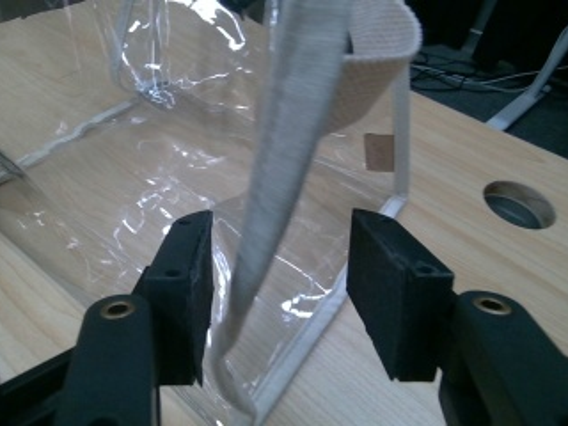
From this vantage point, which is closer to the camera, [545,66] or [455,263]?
[455,263]

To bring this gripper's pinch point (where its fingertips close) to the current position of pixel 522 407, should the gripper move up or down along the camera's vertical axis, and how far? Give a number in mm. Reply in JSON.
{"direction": "down", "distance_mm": 18}

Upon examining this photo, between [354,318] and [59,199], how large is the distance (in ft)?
0.68

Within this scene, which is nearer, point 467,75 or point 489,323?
point 489,323

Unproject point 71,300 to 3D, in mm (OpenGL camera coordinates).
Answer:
(-119, -49, -205)

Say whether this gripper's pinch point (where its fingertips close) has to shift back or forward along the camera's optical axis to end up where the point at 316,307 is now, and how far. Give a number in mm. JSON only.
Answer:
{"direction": "forward", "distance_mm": 108}

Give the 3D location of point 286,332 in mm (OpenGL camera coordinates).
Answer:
(1, -64, -208)

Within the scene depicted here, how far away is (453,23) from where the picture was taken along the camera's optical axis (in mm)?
1862

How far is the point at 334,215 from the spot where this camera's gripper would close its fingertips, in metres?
0.16

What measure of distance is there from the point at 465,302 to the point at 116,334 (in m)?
0.06

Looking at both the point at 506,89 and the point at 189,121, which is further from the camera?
the point at 506,89

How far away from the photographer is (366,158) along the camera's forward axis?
307 mm

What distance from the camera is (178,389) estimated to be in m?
0.18

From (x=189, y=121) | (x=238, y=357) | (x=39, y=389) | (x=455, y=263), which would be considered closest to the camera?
(x=39, y=389)

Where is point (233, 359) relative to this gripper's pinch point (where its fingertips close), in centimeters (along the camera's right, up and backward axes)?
(-2.5, -6.8, -8.3)

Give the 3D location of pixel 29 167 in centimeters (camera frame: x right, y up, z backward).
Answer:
(-18.9, 3.4, -27.0)

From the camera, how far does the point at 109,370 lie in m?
0.05

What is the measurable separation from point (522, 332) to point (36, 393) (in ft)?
0.25

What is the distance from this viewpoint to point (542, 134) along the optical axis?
1.50 m

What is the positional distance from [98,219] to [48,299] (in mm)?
61

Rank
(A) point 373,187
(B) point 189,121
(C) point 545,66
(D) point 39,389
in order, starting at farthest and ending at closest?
(C) point 545,66 → (B) point 189,121 → (A) point 373,187 → (D) point 39,389

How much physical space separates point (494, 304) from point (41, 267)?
0.23 m

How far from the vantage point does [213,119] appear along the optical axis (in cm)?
32.3

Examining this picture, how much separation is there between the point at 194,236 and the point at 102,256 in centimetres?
16.9

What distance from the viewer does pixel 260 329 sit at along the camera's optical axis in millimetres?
208

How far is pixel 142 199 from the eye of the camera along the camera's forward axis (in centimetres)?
25.9

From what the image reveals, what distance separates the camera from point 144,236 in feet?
0.78
